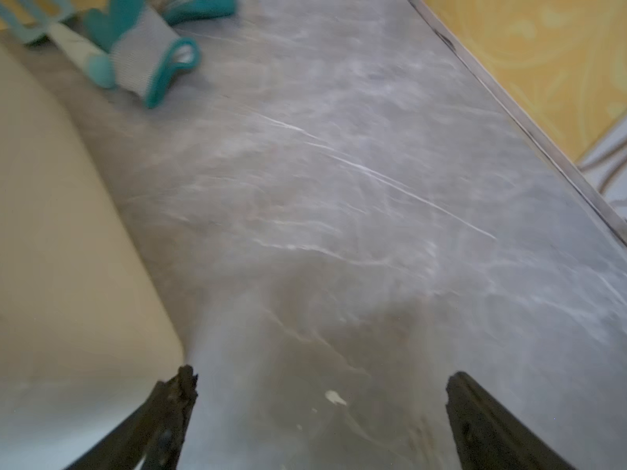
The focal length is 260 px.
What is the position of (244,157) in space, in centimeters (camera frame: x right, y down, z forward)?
(-5.3, -5.6, 20.6)

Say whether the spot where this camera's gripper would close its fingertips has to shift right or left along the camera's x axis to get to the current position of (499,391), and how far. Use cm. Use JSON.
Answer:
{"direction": "right", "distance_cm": 9.4}

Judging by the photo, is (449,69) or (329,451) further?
(449,69)

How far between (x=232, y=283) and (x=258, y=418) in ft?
0.23

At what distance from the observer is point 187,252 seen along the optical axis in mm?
174

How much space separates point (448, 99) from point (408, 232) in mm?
129

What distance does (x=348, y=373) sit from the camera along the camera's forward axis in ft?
0.46

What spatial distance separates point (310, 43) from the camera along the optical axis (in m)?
0.26

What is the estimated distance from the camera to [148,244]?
0.582ft

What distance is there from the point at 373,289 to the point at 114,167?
212 mm

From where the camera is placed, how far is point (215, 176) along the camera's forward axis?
0.20m

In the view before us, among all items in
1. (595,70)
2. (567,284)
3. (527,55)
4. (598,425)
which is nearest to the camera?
(598,425)

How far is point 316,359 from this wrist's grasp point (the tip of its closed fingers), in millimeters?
50

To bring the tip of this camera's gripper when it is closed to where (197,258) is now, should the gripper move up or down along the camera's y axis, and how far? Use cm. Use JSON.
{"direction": "up", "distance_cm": 3.7}

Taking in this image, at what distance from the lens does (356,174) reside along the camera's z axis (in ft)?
0.64

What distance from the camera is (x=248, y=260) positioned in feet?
0.56

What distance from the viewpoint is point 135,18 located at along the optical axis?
226mm

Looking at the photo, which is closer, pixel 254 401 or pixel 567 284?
pixel 254 401

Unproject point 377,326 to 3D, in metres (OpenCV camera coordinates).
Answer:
(0.037, 0.048, 0.150)

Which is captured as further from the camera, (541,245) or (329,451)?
(541,245)

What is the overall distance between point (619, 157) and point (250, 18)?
356mm

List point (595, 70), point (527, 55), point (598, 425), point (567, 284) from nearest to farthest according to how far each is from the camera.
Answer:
point (598, 425)
point (567, 284)
point (595, 70)
point (527, 55)

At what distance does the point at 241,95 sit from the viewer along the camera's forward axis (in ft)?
0.77

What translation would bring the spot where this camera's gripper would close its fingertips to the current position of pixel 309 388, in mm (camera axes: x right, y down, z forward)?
(-3, 24, 43)

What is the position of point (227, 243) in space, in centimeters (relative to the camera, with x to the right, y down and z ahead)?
(-5.7, 0.5, 17.6)

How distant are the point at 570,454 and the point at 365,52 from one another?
0.30m

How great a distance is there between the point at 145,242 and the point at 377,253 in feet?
0.51
